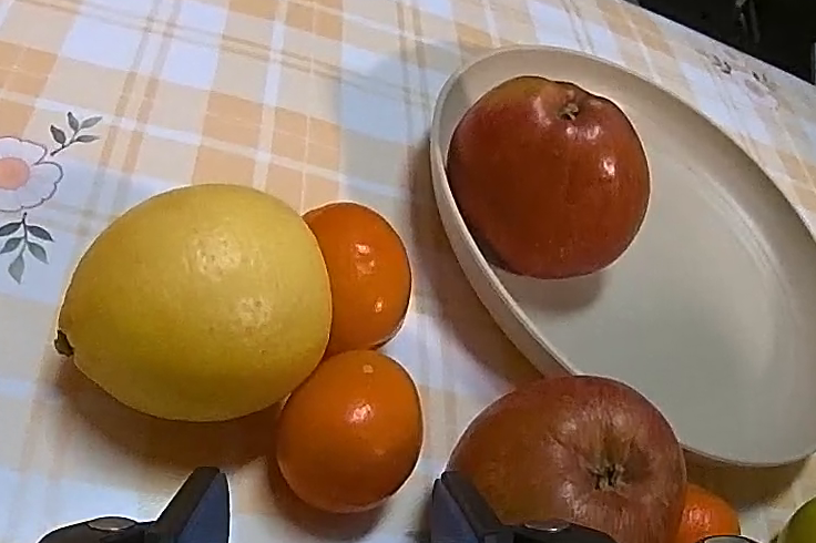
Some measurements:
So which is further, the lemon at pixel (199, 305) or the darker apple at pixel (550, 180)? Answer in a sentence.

Ranking the lemon at pixel (199, 305) and the darker apple at pixel (550, 180) by depth, the farther comes out as the darker apple.

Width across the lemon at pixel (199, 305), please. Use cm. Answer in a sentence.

The real-world width of the lemon at pixel (199, 305) is close to 6.3cm.

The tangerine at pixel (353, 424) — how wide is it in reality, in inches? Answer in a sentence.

The tangerine at pixel (353, 424) measures 1.6in across.

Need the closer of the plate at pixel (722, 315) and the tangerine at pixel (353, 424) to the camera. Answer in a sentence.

Between the plate at pixel (722, 315) and the tangerine at pixel (353, 424), the one that comes first in depth is the tangerine.

